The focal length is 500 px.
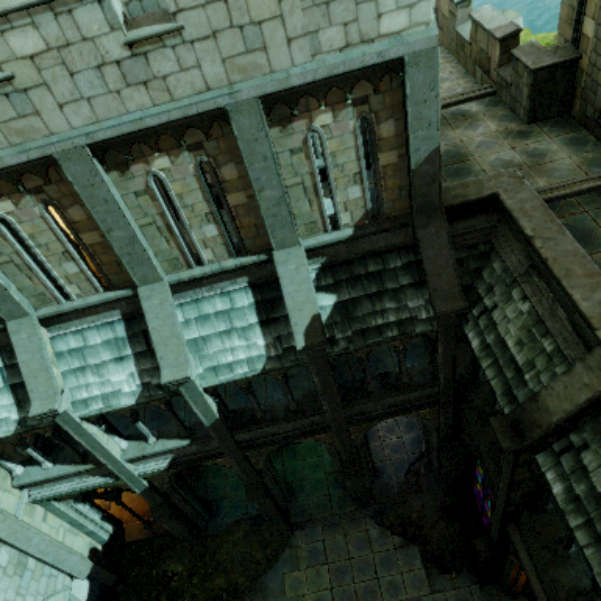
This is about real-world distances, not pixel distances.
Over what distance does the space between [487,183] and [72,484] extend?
1416cm

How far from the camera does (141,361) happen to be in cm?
1221

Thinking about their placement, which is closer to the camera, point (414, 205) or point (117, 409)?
point (414, 205)

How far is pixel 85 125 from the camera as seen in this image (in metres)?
8.94

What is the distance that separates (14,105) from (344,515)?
15.6 meters

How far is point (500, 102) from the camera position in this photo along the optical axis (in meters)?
14.9

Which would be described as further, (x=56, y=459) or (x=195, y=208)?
(x=56, y=459)

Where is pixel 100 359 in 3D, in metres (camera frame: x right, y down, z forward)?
(-4.87, 1.49, 12.24)

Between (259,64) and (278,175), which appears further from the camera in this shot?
(278,175)

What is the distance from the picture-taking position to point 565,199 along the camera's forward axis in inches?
454

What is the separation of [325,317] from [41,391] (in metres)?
6.89

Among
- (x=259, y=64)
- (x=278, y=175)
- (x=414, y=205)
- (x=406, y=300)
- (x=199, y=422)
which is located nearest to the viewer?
(x=259, y=64)

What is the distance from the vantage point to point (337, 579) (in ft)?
53.6

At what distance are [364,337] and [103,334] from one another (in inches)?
249

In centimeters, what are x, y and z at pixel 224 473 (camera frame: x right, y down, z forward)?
(-307, 704, 1982)

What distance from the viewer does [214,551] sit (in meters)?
17.6

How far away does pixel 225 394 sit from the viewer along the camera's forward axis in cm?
1602

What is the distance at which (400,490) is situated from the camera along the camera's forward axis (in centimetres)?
1772

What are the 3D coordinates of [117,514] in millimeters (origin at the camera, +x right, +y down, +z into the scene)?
(-7047, 8317, 18973)

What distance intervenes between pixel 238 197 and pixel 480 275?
582cm

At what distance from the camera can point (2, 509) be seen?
13.6 meters

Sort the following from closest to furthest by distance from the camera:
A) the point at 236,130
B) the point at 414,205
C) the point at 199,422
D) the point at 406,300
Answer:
the point at 236,130 < the point at 414,205 < the point at 406,300 < the point at 199,422

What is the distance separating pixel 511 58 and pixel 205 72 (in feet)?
33.8
